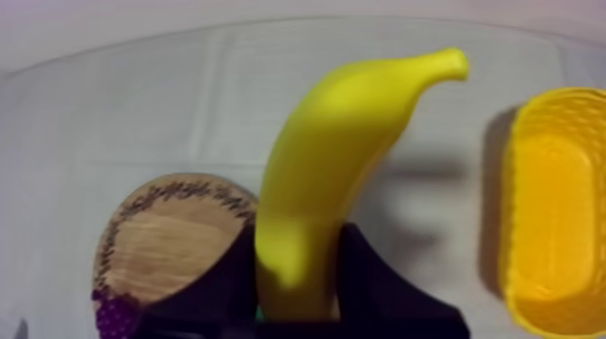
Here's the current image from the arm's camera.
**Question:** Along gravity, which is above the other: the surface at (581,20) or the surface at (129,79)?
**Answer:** the surface at (581,20)

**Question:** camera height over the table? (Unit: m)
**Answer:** about 0.371 m

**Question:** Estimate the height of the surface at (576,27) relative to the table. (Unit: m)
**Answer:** about 0.018 m

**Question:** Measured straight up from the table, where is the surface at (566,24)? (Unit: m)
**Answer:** about 0.018 m

